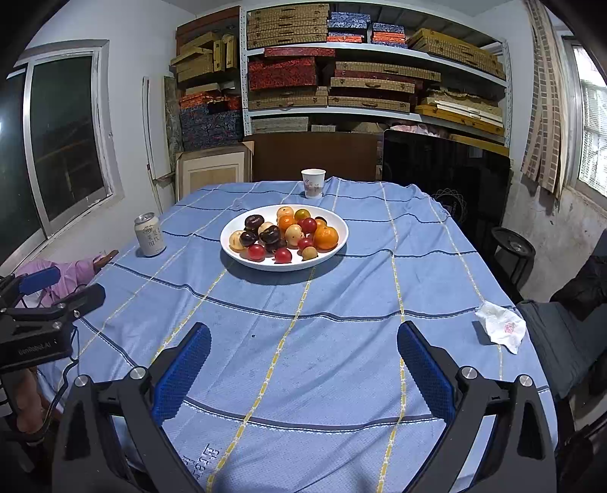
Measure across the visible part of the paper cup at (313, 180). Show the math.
Actual span ≈ 9.1 cm
Edges: (313, 168), (313, 198)
Span in pixels = 198 − 168 = 30 px
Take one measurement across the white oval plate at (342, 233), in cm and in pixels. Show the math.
Actual span ≈ 25.0 cm
Edges: (220, 237), (347, 237)
Span in pixels = 347 − 220 = 127 px
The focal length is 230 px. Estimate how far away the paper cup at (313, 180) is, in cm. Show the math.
Distance from the camera = focal length × actual span / span in pixels = 230 × 9.1 / 30 = 69.8 cm
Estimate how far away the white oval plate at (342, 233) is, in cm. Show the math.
Distance from the camera = focal length × actual span / span in pixels = 230 × 25.0 / 127 = 45.3 cm
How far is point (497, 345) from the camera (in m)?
0.232
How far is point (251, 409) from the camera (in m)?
0.205
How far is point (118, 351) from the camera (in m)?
0.242
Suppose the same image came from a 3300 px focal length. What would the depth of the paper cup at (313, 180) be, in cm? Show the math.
Distance from the camera = focal length × actual span / span in pixels = 3300 × 9.1 / 30 = 1001.0 cm
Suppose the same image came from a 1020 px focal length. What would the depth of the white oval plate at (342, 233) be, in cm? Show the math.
Distance from the camera = focal length × actual span / span in pixels = 1020 × 25.0 / 127 = 200.8 cm
